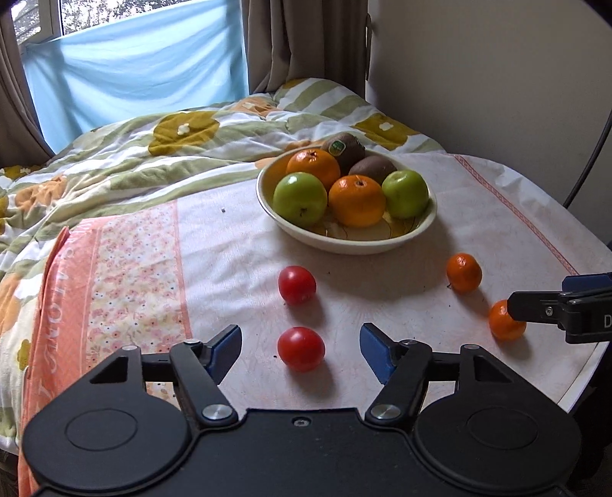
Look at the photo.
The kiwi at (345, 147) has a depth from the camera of 0.322 m.
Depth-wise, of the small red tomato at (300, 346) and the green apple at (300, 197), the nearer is the small red tomato.
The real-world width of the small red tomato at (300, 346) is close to 0.030 m.
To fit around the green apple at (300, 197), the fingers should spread 0.051 m.
